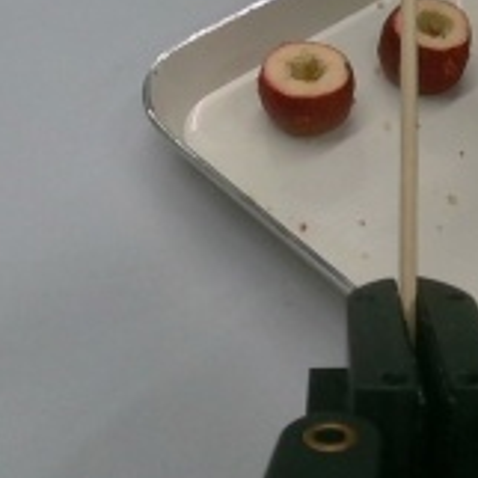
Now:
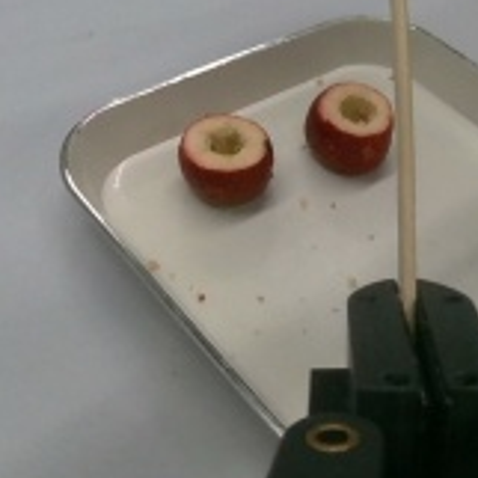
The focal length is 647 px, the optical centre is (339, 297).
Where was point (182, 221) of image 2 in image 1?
[271, 152]
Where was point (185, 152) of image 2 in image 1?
[267, 82]
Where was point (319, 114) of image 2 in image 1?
[395, 32]
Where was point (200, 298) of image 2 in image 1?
[302, 227]
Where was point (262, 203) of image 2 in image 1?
[348, 128]
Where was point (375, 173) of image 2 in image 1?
[457, 88]
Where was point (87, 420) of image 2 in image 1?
[211, 350]
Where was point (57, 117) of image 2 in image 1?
[129, 61]
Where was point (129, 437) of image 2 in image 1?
[254, 364]
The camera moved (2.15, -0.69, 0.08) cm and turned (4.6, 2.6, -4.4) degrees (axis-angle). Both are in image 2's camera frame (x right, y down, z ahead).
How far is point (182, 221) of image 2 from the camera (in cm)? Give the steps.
Match in image 1: (271, 152)
Lens distortion: small
With the camera's turn undone = (271, 152) rotated by (-4.6, -2.6, 4.4) degrees = (252, 199)
Disparity in x = 252 − 182 = 70 px
Pixels from centre = 252 − 339 = -87 px
Depth = (focal length × move right − pixels from centre × move ahead) ÷ disparity = (647 × 2.15 − (-87) × 0.08) ÷ 70 = (1391.05 − (-6.96)) ÷ 70 = 1398.01 ÷ 70 = 20.0 cm
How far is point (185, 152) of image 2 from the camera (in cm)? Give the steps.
Match in image 1: (267, 82)
Lens distortion: small
With the camera's turn undone = (267, 82) rotated by (-4.6, -2.6, 4.4) degrees = (254, 131)
Disparity in x = 254 − 185 = 69 px
Pixels from centre = 254 − 339 = -85 px
Depth = (focal length × move right − pixels from centre × move ahead) ÷ disparity = (647 × 2.15 − (-85) × 0.08) ÷ 69 = (1391.05 − (-6.8)) ÷ 69 = 1397.85 ÷ 69 = 20.3 cm
